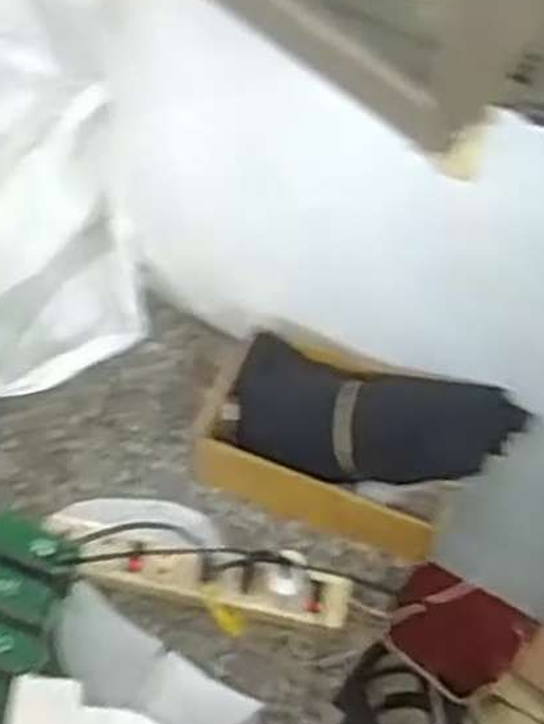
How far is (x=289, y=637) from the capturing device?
3.292 ft

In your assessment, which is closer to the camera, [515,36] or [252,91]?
[515,36]

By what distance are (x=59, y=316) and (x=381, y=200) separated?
1.300 ft

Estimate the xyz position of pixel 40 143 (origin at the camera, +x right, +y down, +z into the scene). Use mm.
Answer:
(-273, -257, 1210)

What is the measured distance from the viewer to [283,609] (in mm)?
955

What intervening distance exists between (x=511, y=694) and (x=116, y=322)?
1026mm

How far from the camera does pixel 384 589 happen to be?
3.386 feet

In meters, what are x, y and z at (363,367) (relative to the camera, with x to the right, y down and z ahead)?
(0.093, 0.005, 1.029)

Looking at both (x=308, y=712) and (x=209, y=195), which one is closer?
(x=308, y=712)

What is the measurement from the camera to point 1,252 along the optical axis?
1125 mm

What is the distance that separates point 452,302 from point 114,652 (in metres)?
0.466

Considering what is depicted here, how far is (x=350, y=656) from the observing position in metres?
0.993

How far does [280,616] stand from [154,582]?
0.128m

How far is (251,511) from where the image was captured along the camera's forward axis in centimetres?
106.1

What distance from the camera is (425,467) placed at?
3.244 ft

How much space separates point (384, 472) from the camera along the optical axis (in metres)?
1.005

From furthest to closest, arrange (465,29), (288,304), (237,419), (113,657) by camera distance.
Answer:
(288,304) → (237,419) → (113,657) → (465,29)

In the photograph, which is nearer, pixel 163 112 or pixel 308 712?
pixel 308 712

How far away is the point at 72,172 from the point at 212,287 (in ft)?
0.715

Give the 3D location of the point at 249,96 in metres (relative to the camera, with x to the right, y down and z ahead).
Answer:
(-0.023, -0.274, 1.057)

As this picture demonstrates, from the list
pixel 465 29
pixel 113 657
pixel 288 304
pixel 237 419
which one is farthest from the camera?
pixel 288 304

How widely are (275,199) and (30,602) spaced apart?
19.43 inches
